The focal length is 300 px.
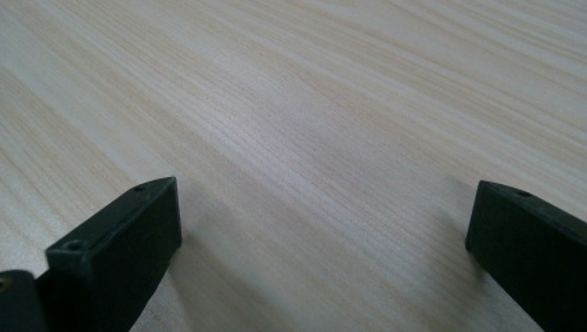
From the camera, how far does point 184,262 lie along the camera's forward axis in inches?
3.79

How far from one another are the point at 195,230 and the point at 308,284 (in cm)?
4.1

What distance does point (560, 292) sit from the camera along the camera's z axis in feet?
0.204

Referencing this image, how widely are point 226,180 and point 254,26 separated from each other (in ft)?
0.270

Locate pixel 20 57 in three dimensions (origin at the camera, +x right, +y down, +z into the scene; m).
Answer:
(-0.126, -0.051, 0.138)

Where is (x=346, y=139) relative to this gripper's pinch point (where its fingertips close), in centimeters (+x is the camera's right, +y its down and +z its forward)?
(1.2, -1.9, 0.4)

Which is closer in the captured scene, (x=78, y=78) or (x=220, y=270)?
(x=220, y=270)

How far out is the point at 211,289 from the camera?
0.304 ft

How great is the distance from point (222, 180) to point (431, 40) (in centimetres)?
11.6

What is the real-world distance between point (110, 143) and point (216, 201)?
0.051m

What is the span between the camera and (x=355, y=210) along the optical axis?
4.08 inches

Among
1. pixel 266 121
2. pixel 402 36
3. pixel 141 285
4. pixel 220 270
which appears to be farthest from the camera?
pixel 402 36

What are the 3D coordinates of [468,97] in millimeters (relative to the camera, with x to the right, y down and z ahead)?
(74, -29, 126)

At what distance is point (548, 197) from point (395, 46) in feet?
0.283

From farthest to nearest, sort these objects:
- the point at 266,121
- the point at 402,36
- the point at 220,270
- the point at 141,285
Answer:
the point at 402,36, the point at 266,121, the point at 220,270, the point at 141,285

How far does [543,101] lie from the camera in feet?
0.407

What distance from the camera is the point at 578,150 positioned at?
0.113 metres

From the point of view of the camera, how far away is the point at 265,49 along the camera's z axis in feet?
0.456

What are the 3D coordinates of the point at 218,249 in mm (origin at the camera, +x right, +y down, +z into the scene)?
(-24, 27, 98)

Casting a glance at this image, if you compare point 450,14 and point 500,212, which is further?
point 450,14

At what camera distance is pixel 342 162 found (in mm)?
112

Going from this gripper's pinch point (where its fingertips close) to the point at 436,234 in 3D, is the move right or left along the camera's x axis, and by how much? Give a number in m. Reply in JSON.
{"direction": "right", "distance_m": 0.039}

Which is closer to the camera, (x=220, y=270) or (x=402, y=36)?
(x=220, y=270)

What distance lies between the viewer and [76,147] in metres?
0.116

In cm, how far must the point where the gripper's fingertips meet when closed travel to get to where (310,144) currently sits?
1.7

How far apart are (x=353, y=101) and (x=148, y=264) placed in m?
0.095

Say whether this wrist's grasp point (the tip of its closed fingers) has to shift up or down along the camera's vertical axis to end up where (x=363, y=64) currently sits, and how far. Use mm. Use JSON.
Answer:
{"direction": "up", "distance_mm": 54}
